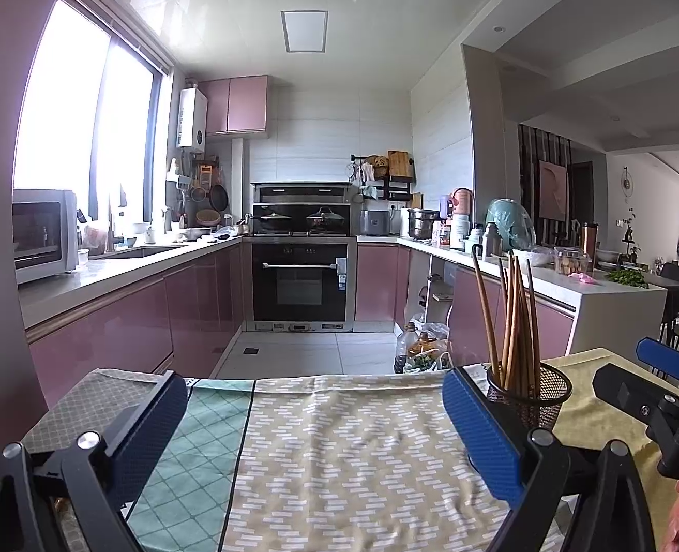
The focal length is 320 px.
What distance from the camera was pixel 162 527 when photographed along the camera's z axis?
16.0 cm

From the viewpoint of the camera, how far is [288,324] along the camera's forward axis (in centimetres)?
259.3

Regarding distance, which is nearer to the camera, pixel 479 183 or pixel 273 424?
pixel 273 424

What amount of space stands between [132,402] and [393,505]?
32.9cm

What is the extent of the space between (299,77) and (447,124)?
1.429 m

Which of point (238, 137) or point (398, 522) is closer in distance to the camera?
point (398, 522)

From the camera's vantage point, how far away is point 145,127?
192.1 centimetres

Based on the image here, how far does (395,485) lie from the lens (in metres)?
0.242

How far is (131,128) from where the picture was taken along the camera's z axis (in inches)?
67.98

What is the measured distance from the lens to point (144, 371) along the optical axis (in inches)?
34.18

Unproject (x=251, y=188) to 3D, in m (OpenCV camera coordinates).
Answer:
(-0.825, -0.836, 2.853)

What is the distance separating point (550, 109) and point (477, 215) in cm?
222.5

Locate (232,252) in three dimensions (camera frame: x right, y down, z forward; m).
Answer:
(-0.800, -0.182, 2.308)

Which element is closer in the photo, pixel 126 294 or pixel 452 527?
pixel 452 527

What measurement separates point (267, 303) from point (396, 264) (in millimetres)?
1099

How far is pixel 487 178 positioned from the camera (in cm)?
182.9

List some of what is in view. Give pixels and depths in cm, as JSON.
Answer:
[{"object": "oven", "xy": [302, 284], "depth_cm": 254.1}, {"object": "patterned cloth", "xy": [338, 465], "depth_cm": 26.9}, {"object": "cup", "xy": [532, 403], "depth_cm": 21.2}]

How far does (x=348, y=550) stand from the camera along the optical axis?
0.170 meters
